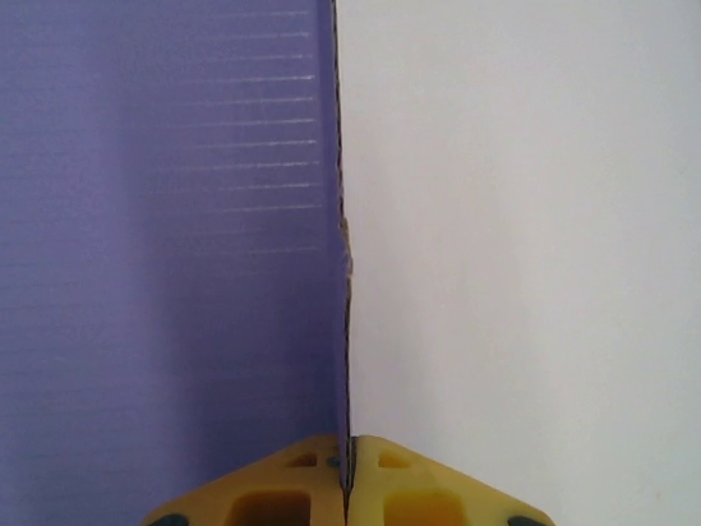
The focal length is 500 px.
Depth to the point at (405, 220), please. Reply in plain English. The point at (405, 220) lies at roughly 0.211 metres from the camera.
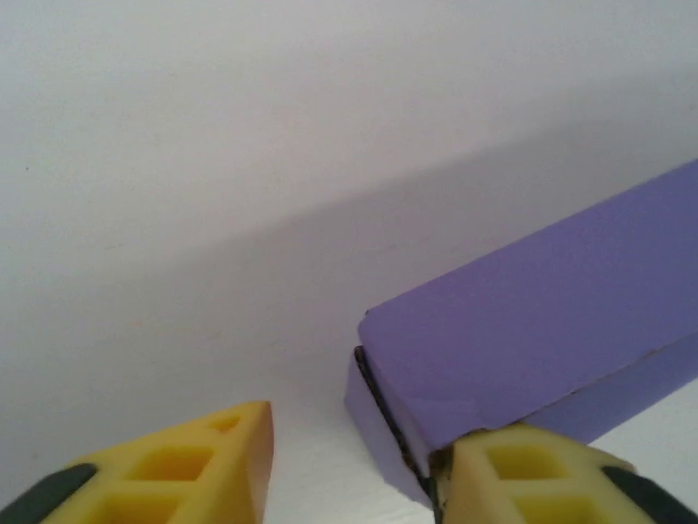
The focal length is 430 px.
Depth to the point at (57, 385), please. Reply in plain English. The point at (57, 385) lies at roughly 0.182 metres from the camera.
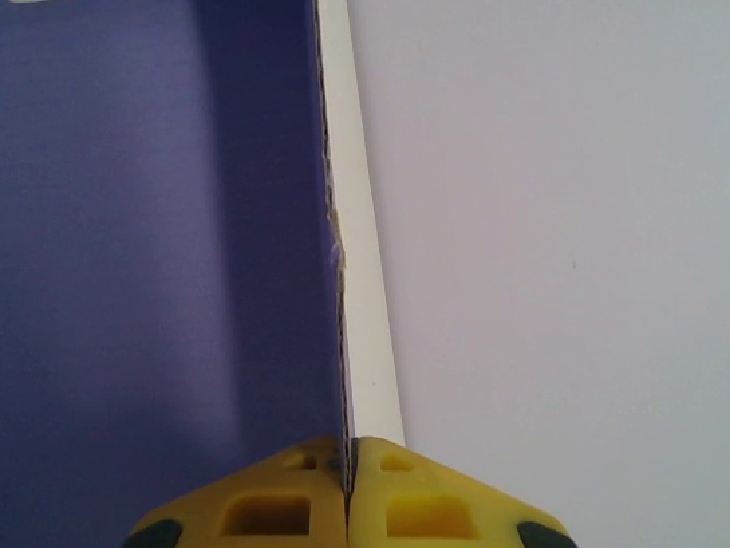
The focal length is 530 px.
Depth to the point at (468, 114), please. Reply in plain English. The point at (468, 114) lies at roughly 0.465 metres from the camera.
